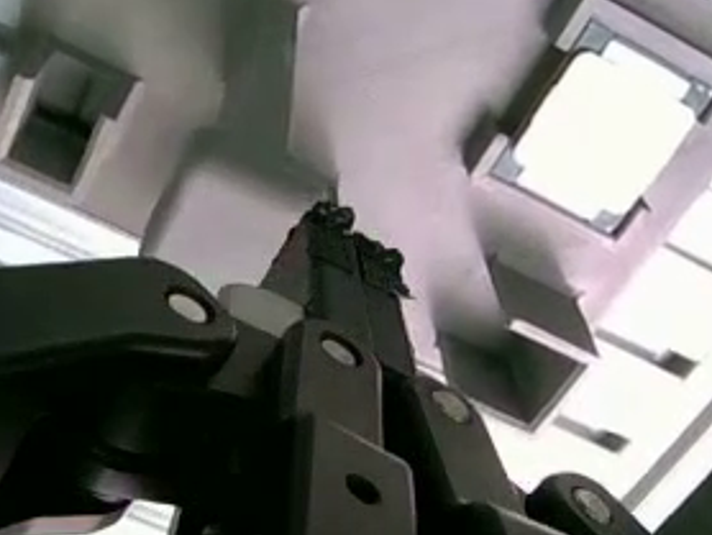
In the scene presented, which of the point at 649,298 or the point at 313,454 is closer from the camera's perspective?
the point at 313,454

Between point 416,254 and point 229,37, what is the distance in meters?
0.10

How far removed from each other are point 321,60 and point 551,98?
0.230 ft

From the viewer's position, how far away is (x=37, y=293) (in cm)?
10.0

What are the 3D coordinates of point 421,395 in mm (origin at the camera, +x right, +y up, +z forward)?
(8, -16, 129)

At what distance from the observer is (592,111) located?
314 mm

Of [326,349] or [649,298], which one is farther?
[649,298]

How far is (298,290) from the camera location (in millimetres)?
146

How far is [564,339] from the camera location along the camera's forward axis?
0.33m

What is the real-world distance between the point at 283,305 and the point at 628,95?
0.668 ft

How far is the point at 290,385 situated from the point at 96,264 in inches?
1.00

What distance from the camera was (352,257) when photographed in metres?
0.16

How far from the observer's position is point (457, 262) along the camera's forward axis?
353 millimetres

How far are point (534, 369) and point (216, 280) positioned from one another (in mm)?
180

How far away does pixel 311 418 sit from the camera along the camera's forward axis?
0.10 metres

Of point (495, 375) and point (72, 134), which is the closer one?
point (72, 134)

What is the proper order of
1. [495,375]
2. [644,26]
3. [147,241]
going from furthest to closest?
1. [495,375]
2. [644,26]
3. [147,241]

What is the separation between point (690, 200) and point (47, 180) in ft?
0.68

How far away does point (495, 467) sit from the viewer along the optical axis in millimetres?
119

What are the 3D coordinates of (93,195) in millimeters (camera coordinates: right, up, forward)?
(-88, 24, 336)

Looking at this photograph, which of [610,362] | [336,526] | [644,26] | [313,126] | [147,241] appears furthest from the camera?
[610,362]

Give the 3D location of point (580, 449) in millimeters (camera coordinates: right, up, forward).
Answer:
(86, -71, 400)

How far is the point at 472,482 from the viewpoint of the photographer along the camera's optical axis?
0.366 feet
